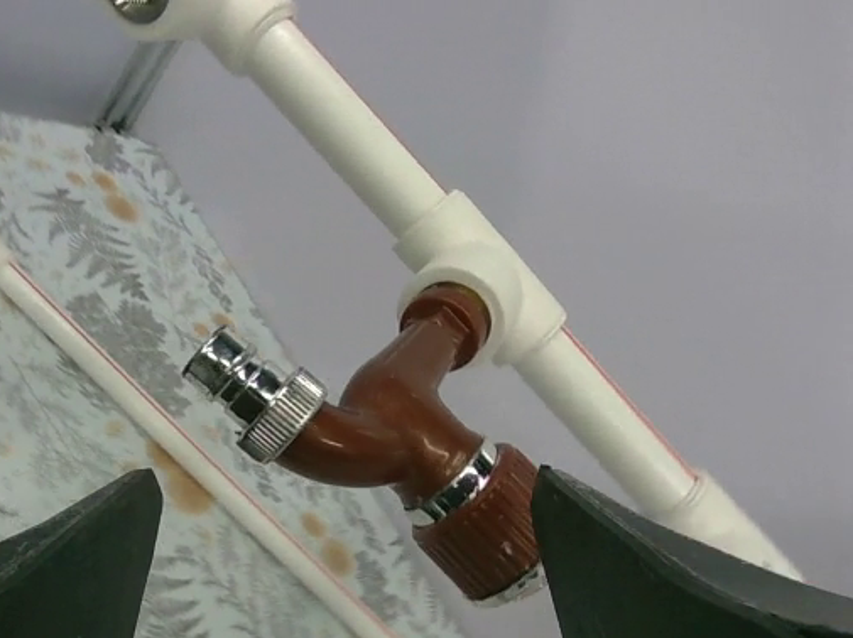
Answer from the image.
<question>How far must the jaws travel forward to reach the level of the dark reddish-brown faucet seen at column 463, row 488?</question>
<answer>0.4 in</answer>
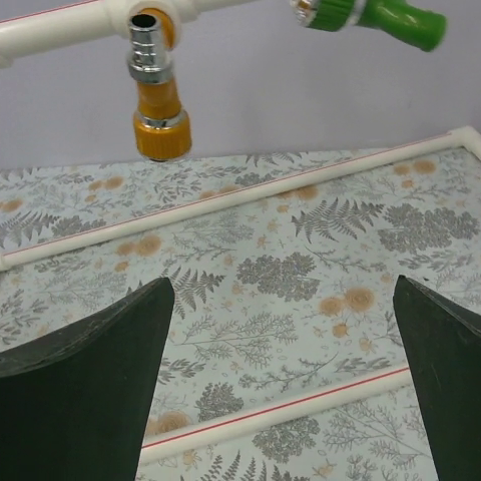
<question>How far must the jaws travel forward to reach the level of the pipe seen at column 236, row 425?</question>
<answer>1.6 in</answer>
